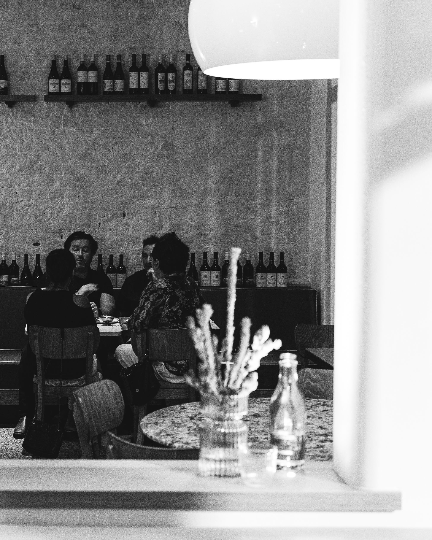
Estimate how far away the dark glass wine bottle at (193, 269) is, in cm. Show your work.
Endpoints: (192, 253), (198, 285)
Physical size ≈ 29.5 cm
Size in pixels = sqrt((198 - 192)^2 + (285 - 253)^2) = 33 px
Focal length ≈ 670 px
Distance = focal length * physical size / size in pixels = 670 * 29.5 / 33 = 598.9 cm
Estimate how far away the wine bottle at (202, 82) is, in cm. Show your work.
Endpoints: (199, 68), (199, 94)
Physical size ≈ 22.8 cm
Size in pixels = 94 - 68 = 26 px
Distance = focal length * physical size / size in pixels = 670 * 22.8 / 26 = 587.5 cm
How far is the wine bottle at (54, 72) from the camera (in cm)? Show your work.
Endpoints: (53, 55), (54, 94)
Physical size ≈ 34.0 cm
Size in pixels = sqrt((54 - 53)^2 + (94 - 55)^2) = 39 px
Distance = focal length * physical size / size in pixels = 670 * 34.0 / 39 = 584.1 cm
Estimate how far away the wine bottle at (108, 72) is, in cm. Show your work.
Endpoints: (108, 54), (108, 94)
Physical size ≈ 34.9 cm
Size in pixels = 94 - 54 = 40 px
Distance = focal length * physical size / size in pixels = 670 * 34.9 / 40 = 584.6 cm
